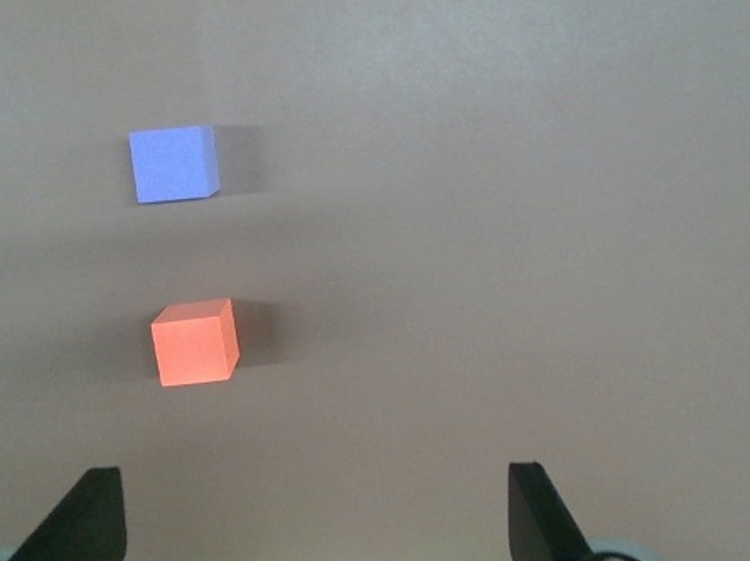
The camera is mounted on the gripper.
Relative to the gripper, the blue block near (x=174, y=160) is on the left.
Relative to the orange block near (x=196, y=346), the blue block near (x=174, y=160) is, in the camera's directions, 1.1 cm to the left, 16.1 cm up and 3.0 cm back.
